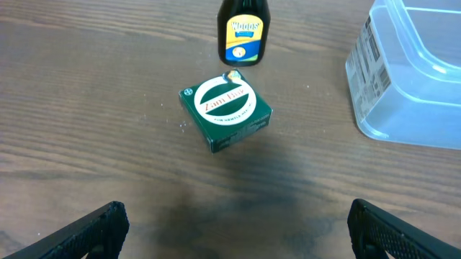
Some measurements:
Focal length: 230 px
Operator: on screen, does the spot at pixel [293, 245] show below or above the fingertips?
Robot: Below
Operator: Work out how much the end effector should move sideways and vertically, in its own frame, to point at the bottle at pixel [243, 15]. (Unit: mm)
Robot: Right by 11 millimeters / up by 72 millimeters
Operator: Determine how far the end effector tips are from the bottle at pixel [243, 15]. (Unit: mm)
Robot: Roughly 188 millimeters
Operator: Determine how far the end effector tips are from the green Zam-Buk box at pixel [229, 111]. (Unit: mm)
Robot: Roughly 125 millimeters
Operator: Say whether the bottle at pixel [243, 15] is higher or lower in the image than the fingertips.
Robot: Higher
